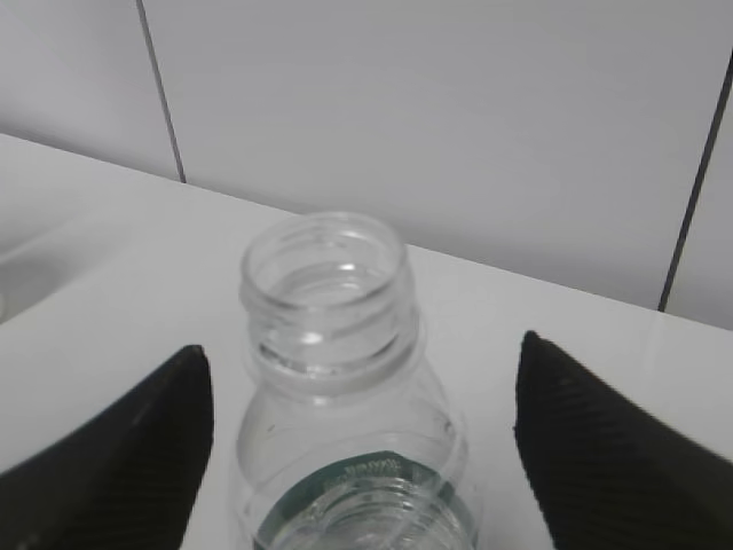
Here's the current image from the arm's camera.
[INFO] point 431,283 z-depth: 15in
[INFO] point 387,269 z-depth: 16in
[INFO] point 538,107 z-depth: 14in
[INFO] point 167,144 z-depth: 22in
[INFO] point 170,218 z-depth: 19in
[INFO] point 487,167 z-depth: 15in
